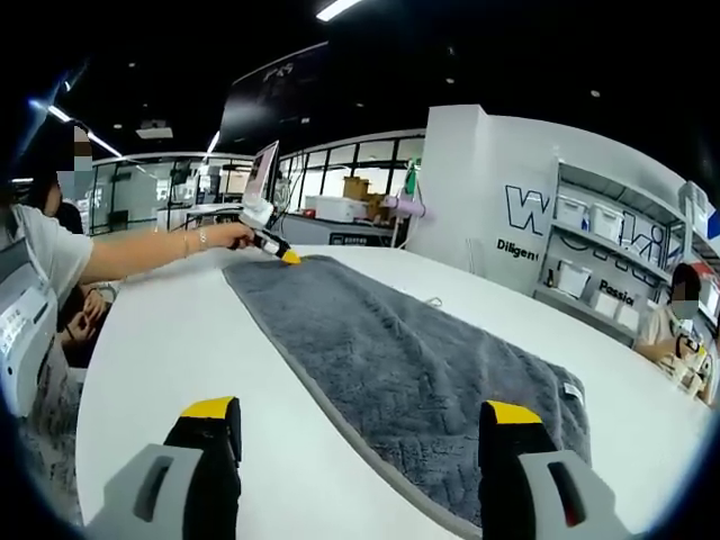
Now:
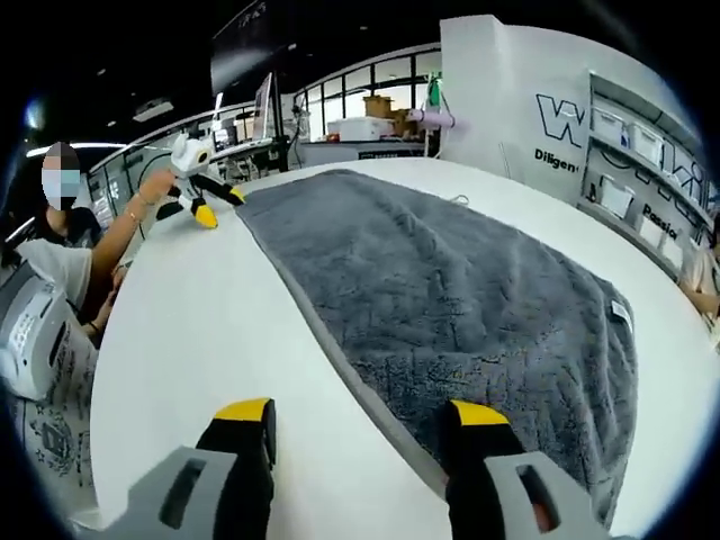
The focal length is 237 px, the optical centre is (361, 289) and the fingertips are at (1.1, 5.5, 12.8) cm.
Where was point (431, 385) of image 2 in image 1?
[436, 456]
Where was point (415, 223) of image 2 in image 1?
[402, 328]
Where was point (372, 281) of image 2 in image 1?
[373, 380]
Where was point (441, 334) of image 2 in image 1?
[434, 423]
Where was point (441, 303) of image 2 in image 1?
[431, 399]
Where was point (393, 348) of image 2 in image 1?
[400, 434]
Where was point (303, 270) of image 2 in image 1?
[312, 364]
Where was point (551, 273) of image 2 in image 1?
[513, 368]
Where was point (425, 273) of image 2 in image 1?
[414, 374]
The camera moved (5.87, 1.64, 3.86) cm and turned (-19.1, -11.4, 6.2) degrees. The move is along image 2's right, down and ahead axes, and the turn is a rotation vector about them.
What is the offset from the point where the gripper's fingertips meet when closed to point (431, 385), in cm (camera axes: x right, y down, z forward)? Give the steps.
Same point in image 1: (436, 456)
Lens distortion: too large to triangulate
Depth ≈ 12.6 cm
Right of the camera ≈ 4.1 cm
Down from the camera ≈ 5.6 cm
Offset = (right, down, depth) - fingertips = (4.1, 5.6, 12.6) - (1.1, 5.5, 12.8) = (3.0, 0.1, -0.2) cm
Between the fingers? maybe
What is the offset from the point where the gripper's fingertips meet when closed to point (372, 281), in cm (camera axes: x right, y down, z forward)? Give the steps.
Same point in image 1: (373, 380)
Lens distortion: small
With the camera's turn undone = (373, 380) rotated by (19.1, 11.4, -6.2) degrees = (425, 294)
Parallax in x = 425 - 372 = 53 px
Pixels from centre = 425 - 361 = 64 px
Depth = (focal length · move right - pixels from centre · move ahead) / parallax = (237 · 5.87 - 64 · 3.86) / 53 = (1391.19 - 247.04) / 53 = 1144.15 / 53 = 21.6 cm
Right of the camera = (x - centre x) · depth / focal length = (372 - 361) · 21.6 / 237 = 1.0 cm
Down from the camera = (y - centre y) · depth / focal length = (281 - 289) · 21.6 / 237 = -0.7 cm
Offset = (right, down, depth) - fingertips = (1.0, -0.7, 21.6) - (1.1, 5.5, 12.8) = (-0.1, -6.2, 8.8) cm
Between the fingers? no
